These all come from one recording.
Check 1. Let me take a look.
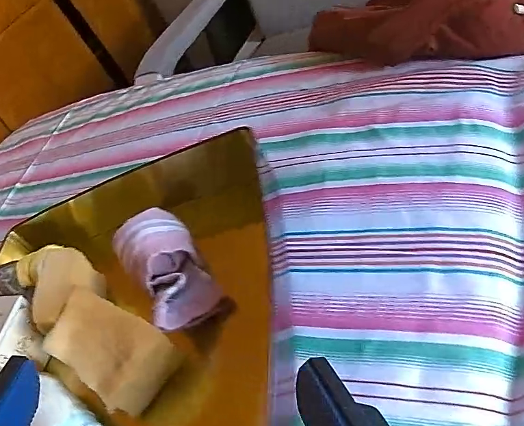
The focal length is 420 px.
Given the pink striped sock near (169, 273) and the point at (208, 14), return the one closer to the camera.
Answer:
the pink striped sock near (169, 273)
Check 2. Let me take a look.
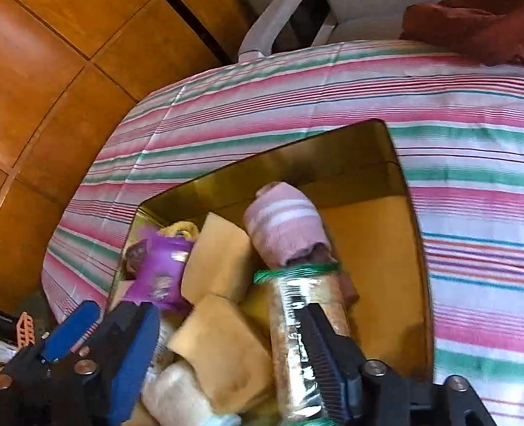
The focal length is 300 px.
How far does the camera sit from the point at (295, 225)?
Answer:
212 mm
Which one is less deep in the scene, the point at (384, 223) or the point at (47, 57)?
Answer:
the point at (384, 223)
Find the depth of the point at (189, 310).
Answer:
222 mm
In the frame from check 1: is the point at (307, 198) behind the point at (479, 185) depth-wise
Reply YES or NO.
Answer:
YES
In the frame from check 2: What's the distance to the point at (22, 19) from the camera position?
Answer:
487 mm
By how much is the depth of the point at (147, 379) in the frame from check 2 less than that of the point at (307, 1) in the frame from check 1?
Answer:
697 mm
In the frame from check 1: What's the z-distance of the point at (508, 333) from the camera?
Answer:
203 mm
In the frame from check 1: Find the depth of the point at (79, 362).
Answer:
233 mm
